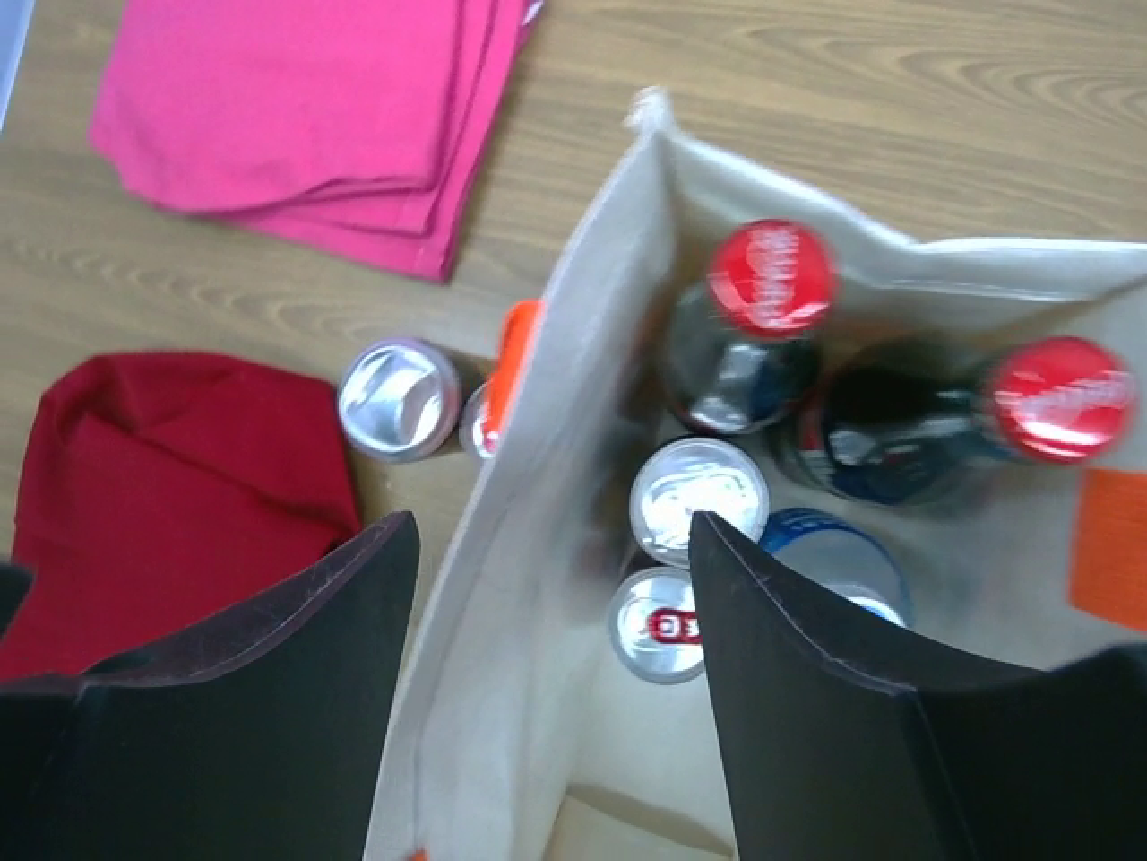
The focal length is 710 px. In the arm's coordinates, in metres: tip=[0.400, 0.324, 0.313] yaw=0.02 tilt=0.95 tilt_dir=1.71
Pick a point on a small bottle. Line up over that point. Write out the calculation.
Small bottle: pixel (742, 395)
Going straight down, the gripper lands at: (643, 498)
Offset right in the picture: about 0.048 m
Offset up in the picture: about 0.037 m
Picture right, in the arm's axes = (cos(yaw), sin(yaw)) = (cos(0.02), sin(0.02)) = (1.000, 0.020)
Picture up, in the arm's axes = (-sin(yaw), cos(yaw)) = (-0.020, 1.000)
Move = offset right * picture right + offset up * picture up = 0.048 * (1.000, 0.020) + 0.037 * (-0.020, 1.000) = (0.047, 0.038) m
New position = tip + move = (0.400, 0.324) + (0.047, 0.038) = (0.447, 0.362) m
Length of the move = sqrt(0.047^2 + 0.038^2) = 0.060 m
Already lined up (within 0.02 m)? 0.060 >= 0.02, so no
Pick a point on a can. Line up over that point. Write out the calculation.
Can: pixel (655, 635)
Going straight down, the gripper lands at: (643, 498)
Offset right in the picture: about 0.013 m
Offset up in the picture: about -0.056 m
Picture right, in the arm's axes = (cos(yaw), sin(yaw)) = (cos(0.02), sin(0.02)) = (1.000, 0.020)
Picture up, in the arm's axes = (-sin(yaw), cos(yaw)) = (-0.020, 1.000)
Move = offset right * picture right + offset up * picture up = 0.013 * (1.000, 0.020) + (-0.056) * (-0.020, 1.000) = (0.014, -0.056) m
New position = tip + move = (0.400, 0.324) + (0.014, -0.056) = (0.414, 0.268) m
Length of the move = sqrt(0.014^2 + (-0.056)^2) = 0.058 m
Already lined up (within 0.02 m)? 0.058 >= 0.02, so no
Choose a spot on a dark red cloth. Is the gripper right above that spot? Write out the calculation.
Dark red cloth: pixel (185, 479)
Going straight down, the gripper lands at: (643, 498)
Offset right in the picture: about -0.290 m
Offset up in the picture: about 0.014 m
Picture right, in the arm's axes = (cos(yaw), sin(yaw)) = (cos(0.02), sin(0.02)) = (1.000, 0.020)
Picture up, in the arm's axes = (-sin(yaw), cos(yaw)) = (-0.020, 1.000)
Move = offset right * picture right + offset up * picture up = -0.290 * (1.000, 0.020) + 0.014 * (-0.020, 1.000) = (-0.290, 0.008) m
New position = tip + move = (0.400, 0.324) + (-0.290, 0.008) = (0.110, 0.332) m
Length of the move = sqrt((-0.290)^2 + 0.008^2) = 0.290 m
Lined up (within 0.02 m)? 0.290 >= 0.02, so no
